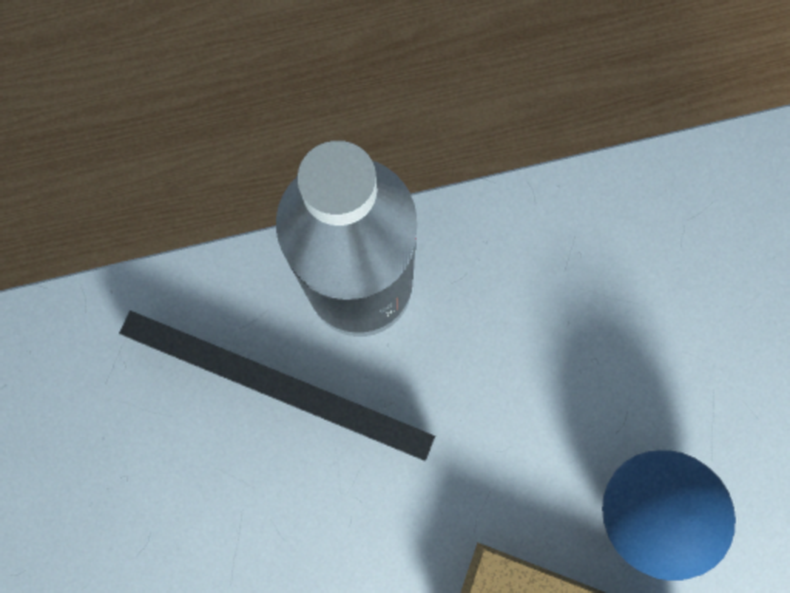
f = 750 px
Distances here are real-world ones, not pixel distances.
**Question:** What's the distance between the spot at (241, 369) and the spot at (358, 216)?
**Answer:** 171 mm

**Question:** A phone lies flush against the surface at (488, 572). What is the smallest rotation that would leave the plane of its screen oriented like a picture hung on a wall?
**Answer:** 90 degrees

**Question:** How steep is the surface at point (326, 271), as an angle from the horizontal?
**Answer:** 62 degrees

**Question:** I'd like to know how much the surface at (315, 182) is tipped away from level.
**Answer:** 0 degrees

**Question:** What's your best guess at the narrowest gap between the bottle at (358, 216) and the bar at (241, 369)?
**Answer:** 36 mm

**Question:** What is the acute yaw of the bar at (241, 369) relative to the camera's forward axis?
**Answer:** 67 degrees

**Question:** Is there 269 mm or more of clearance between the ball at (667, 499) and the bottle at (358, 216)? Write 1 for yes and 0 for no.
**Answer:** 0

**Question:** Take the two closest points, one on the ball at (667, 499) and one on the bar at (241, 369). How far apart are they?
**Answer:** 96 mm

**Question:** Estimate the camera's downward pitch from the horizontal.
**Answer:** 77 degrees

